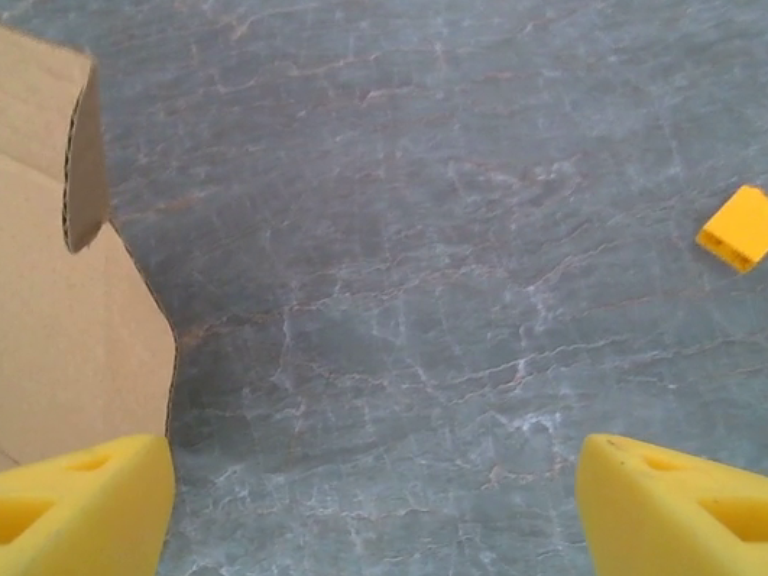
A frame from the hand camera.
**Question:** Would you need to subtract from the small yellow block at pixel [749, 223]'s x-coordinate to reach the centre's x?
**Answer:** yes

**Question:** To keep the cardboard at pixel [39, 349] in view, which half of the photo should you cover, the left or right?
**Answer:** right

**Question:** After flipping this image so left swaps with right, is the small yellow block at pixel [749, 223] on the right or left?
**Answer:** left

